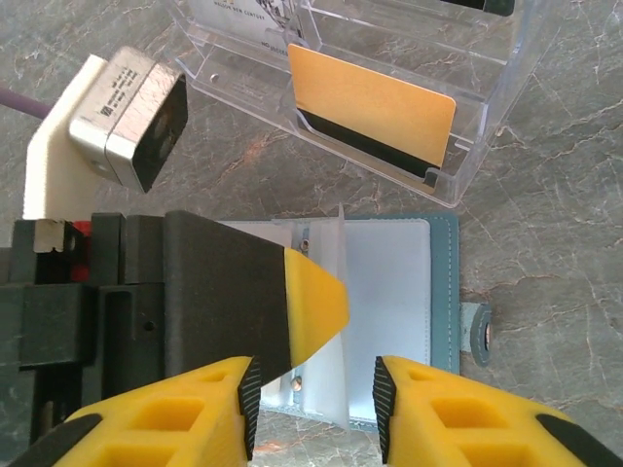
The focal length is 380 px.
Q: Report the horizontal and vertical correction that brings the gripper in line with the thin translucent leaf located at (336, 375). A rough figure will do.
A: 9 millimeters right and 56 millimeters down.
Q: distance gripper fingertips→the yellow card located at (375, 107)? A rough figure will do.
A: Roughly 126 millimeters.
Q: Is the white printed card located at (243, 24) less than 300 millimeters from where the fingers end? Answer yes or no.
A: yes
Q: If we only count the gripper's forward direction, how far is the thin translucent leaf located at (336, 375) from the fingertips? A rough figure will do.
A: 52 millimeters or so.
